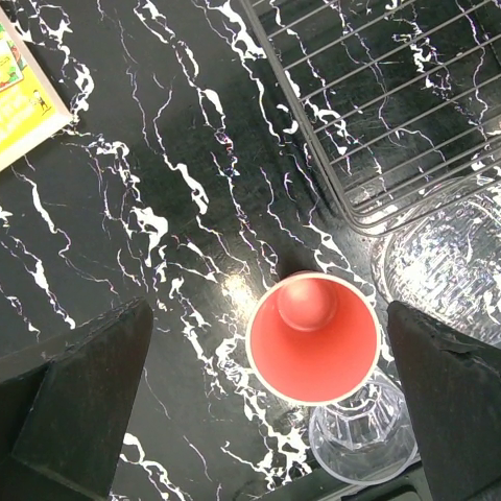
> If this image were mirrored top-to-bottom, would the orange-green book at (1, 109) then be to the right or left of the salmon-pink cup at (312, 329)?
left
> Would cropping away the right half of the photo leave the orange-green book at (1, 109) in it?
yes
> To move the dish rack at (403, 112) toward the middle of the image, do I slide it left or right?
left
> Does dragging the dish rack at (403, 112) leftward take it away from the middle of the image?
no
